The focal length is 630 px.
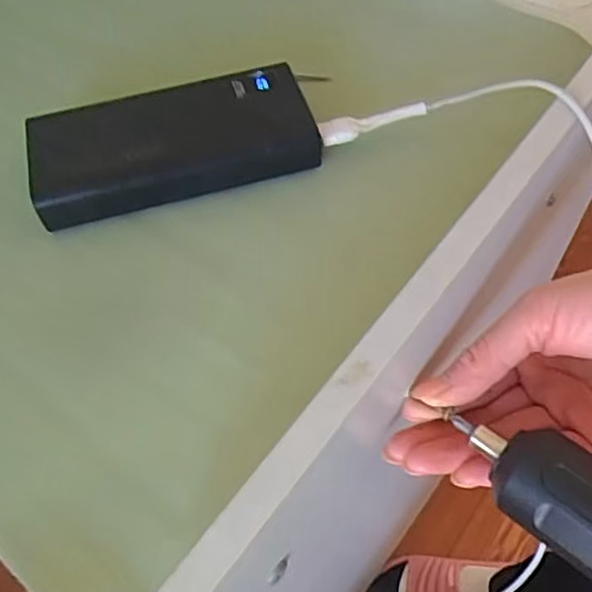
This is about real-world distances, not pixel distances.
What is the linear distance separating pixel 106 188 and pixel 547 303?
205 millimetres

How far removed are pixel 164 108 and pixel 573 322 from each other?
0.223 metres

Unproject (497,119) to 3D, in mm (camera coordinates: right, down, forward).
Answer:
(103, -90, 320)

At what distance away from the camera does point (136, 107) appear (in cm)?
32.5

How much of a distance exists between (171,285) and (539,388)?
0.563 feet

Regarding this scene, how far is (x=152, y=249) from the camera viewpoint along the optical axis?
306 millimetres

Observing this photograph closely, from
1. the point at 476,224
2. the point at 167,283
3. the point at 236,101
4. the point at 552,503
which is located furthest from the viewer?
the point at 236,101

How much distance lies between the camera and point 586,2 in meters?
0.404

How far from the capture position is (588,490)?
20.9 centimetres

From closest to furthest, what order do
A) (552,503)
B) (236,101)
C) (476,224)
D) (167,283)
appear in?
(552,503), (476,224), (167,283), (236,101)

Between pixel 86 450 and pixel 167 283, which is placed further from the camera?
pixel 167 283

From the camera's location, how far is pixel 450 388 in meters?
0.249

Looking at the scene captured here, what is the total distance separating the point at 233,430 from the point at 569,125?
0.191 m

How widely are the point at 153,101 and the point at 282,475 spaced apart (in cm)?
22.4

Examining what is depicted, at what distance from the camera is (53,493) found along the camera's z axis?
9.39 inches

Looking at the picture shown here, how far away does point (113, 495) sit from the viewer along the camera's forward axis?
23.8 cm

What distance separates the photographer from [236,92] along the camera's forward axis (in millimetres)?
328

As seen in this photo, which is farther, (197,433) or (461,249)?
(197,433)

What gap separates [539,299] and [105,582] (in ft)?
0.626

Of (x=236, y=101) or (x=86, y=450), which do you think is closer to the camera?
(x=86, y=450)

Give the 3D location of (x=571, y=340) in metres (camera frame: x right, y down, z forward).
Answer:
(0.105, 0.017, 0.240)

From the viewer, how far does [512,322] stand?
0.248 meters

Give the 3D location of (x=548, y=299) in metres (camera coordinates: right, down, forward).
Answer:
(0.098, 0.001, 0.244)
